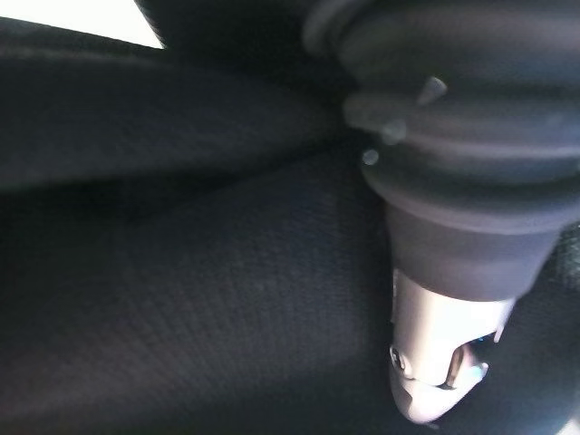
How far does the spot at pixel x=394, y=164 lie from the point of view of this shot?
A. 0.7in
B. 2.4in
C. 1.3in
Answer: B
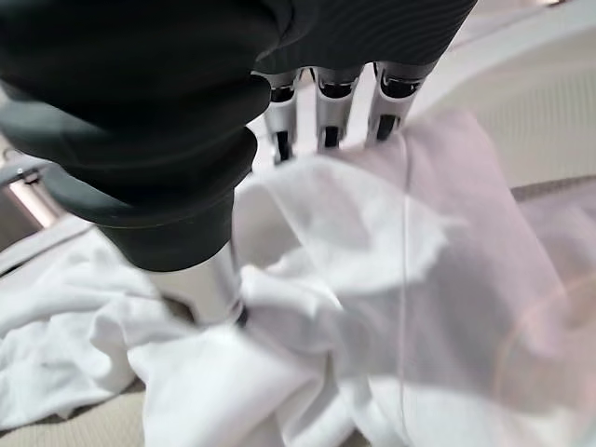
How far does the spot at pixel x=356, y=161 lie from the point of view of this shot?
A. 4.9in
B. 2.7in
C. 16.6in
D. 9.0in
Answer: A
